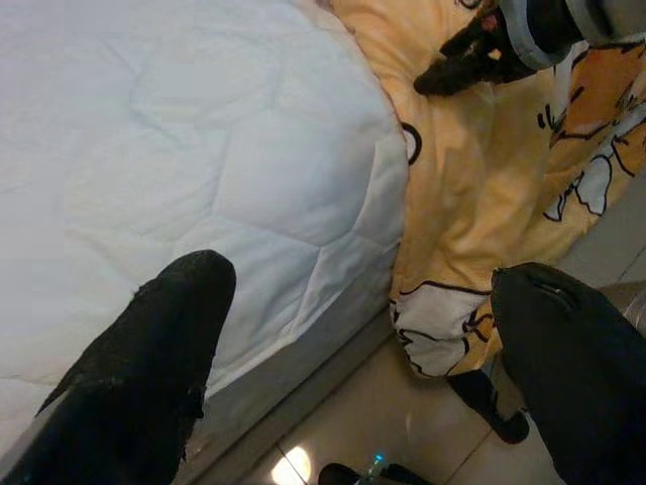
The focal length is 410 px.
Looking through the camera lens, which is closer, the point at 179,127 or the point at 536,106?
the point at 179,127

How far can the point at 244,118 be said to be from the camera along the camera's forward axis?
344mm

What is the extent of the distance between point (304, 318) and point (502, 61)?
0.827 ft

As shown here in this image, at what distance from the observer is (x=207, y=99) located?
0.35 metres

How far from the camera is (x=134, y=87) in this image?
0.36 m

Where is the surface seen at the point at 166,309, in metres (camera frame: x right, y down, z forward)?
(-0.027, 0.012, 0.071)

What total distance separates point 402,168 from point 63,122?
0.949ft

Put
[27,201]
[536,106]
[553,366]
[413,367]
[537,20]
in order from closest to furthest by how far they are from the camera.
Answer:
[553,366] → [537,20] → [27,201] → [536,106] → [413,367]

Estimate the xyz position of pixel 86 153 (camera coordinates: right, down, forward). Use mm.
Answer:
(-191, -71, 330)

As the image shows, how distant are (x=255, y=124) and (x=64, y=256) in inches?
6.80

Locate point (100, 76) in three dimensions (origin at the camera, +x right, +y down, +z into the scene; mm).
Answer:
(-203, -149, 373)

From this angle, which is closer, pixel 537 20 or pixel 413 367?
pixel 537 20

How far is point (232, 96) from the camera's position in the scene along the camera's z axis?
35.6cm

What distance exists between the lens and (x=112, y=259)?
29.3 centimetres

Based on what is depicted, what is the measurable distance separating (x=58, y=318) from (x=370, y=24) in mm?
345

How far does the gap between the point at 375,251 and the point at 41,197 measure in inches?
10.77

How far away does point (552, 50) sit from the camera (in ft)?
0.92

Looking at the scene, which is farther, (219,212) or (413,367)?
(413,367)

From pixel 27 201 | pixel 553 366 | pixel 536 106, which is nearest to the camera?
pixel 553 366

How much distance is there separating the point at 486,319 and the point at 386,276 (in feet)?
0.52

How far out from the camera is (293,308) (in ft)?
1.12

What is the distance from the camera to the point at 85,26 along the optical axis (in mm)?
407

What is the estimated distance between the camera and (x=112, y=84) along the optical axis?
14.45 inches
